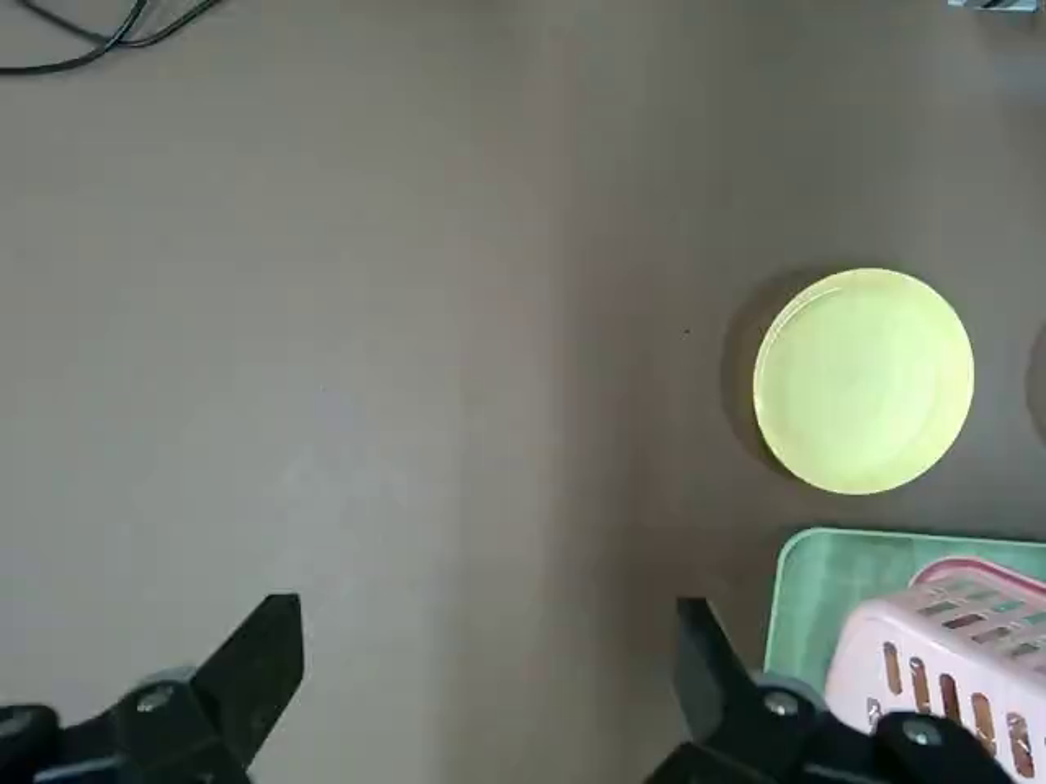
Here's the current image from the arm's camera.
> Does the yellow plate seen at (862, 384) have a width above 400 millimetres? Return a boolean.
false
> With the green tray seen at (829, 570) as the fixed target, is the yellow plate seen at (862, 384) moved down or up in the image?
down
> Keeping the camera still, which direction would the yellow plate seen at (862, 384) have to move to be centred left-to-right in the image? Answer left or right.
left
